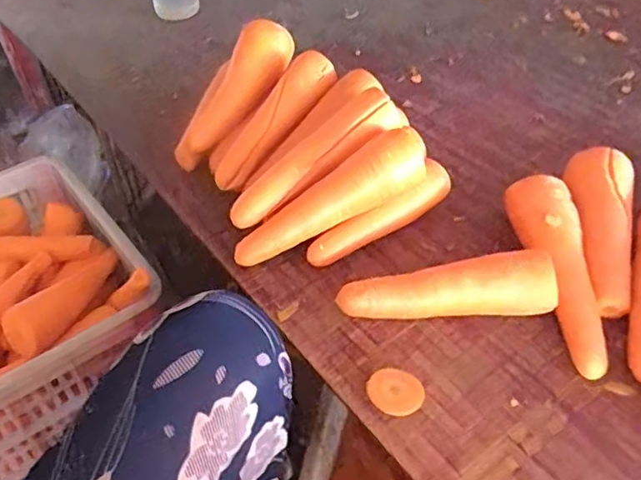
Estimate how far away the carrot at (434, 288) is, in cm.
50.8
